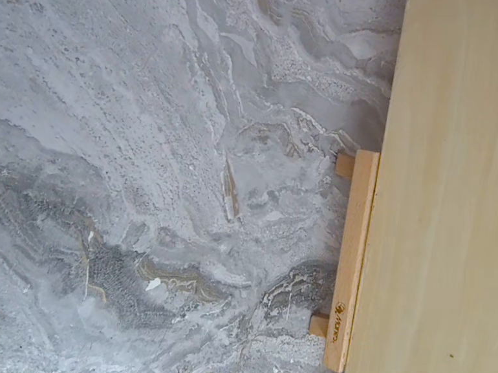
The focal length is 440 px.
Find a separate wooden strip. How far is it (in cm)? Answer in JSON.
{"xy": [367, 159], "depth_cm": 38.3}
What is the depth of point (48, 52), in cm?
28.8
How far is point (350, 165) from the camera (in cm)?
42.6
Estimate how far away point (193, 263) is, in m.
0.37
